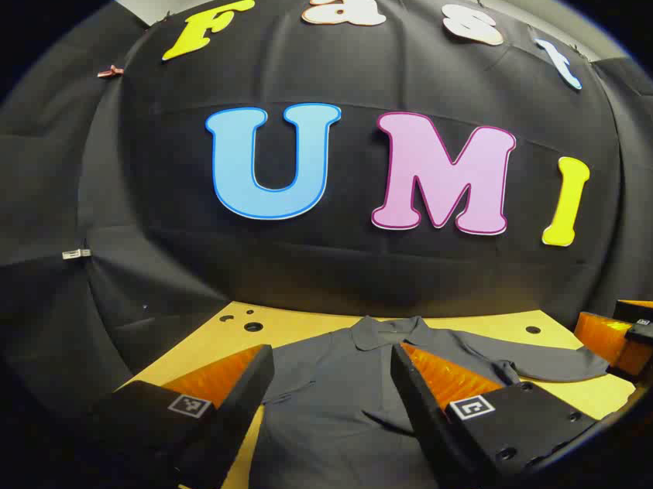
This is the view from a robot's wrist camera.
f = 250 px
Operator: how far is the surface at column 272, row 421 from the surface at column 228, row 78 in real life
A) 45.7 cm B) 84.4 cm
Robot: B
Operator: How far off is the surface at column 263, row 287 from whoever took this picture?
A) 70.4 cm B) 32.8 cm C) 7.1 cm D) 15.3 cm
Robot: A
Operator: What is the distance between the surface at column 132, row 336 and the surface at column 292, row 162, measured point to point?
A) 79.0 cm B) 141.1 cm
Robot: A
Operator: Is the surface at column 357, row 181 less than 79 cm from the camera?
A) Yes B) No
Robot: A
